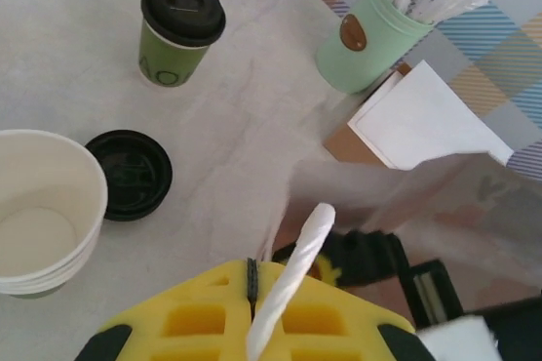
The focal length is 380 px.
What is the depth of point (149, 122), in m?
0.442
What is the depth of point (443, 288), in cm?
15.4
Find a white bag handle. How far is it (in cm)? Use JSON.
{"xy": [257, 332], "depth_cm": 6.1}
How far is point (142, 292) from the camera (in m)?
0.353
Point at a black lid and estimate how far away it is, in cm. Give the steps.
Pixel: (135, 164)
Edges: (121, 130), (145, 216)
Apparent span = sqrt((145 - 121)^2 + (216 - 130)^2) = 89 px
Physical span ≈ 8.9 cm
Distance = focal length * physical span / apparent span = 380 * 8.9 / 89 = 38.0 cm
